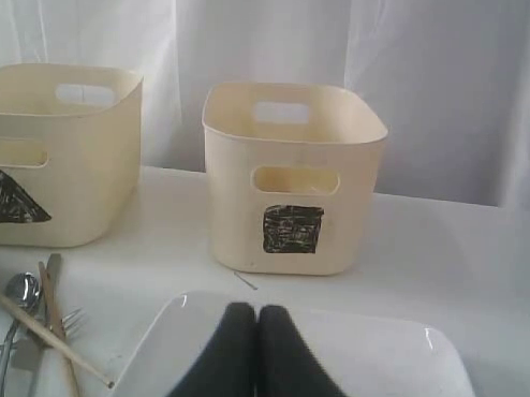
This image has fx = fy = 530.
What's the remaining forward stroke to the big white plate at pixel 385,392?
Approx. 21.9cm.
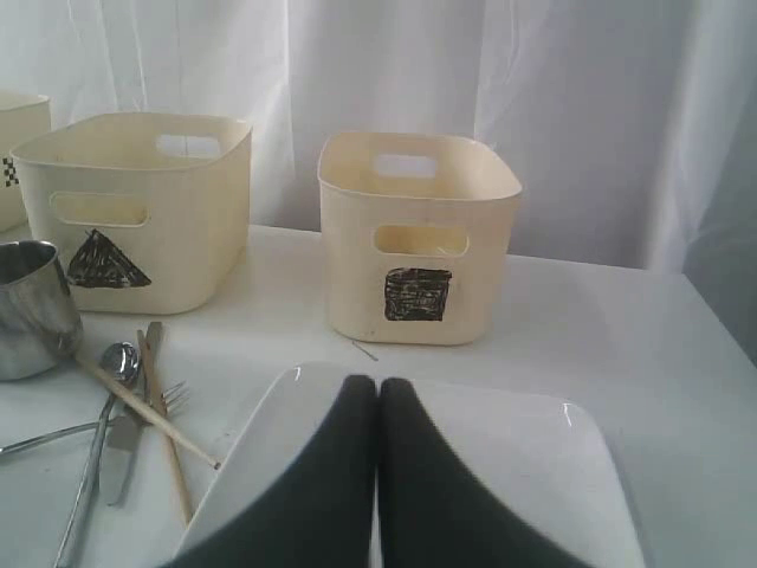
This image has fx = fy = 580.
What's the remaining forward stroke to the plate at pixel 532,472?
Approx. 22.1cm.
